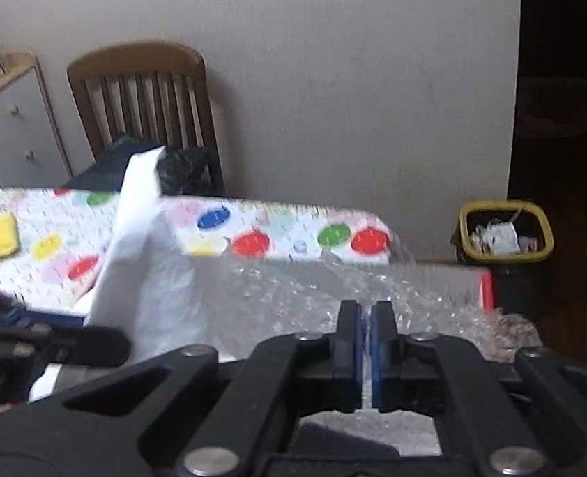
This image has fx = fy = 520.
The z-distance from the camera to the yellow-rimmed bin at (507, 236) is 49 in.
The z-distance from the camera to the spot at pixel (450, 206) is 54 in.
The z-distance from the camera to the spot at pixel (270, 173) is 56 in.
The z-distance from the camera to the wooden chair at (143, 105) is 53 in.
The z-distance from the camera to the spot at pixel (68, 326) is 8 in.
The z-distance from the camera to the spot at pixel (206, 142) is 49 in.
